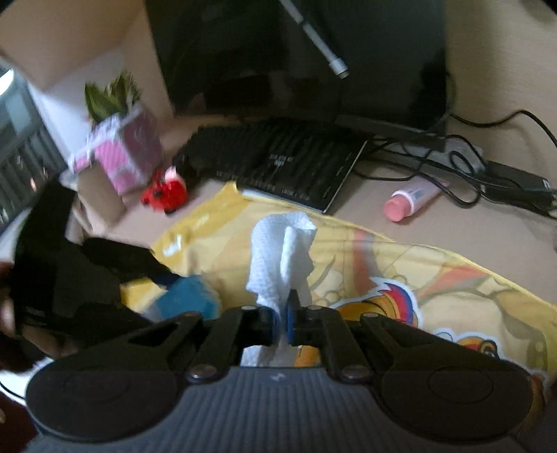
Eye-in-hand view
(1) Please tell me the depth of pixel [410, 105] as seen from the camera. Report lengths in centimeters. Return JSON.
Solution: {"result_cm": 21.5}
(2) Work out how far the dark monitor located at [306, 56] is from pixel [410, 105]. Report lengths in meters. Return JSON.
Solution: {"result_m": 0.146}
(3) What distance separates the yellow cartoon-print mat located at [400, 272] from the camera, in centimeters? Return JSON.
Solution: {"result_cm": 23.0}
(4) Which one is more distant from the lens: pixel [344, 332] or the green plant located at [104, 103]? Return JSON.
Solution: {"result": "green plant located at [104, 103]"}
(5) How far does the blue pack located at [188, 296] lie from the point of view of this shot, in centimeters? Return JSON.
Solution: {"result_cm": 21.1}
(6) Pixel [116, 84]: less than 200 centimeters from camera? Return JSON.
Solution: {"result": true}
